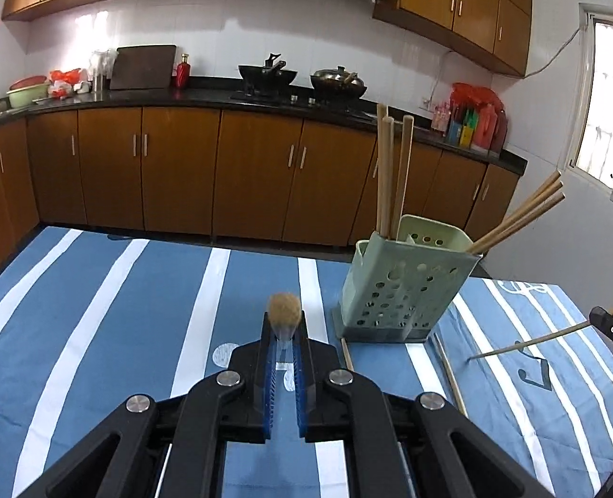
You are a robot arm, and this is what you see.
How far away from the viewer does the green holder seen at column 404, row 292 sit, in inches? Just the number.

11.6

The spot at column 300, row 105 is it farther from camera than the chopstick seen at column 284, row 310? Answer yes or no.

yes

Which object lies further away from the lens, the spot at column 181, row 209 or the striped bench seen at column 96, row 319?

spot at column 181, row 209

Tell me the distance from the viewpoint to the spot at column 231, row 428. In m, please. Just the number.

0.063

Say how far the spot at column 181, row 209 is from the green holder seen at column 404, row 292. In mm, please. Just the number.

1327

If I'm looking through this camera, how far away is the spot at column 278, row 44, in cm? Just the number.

146.9

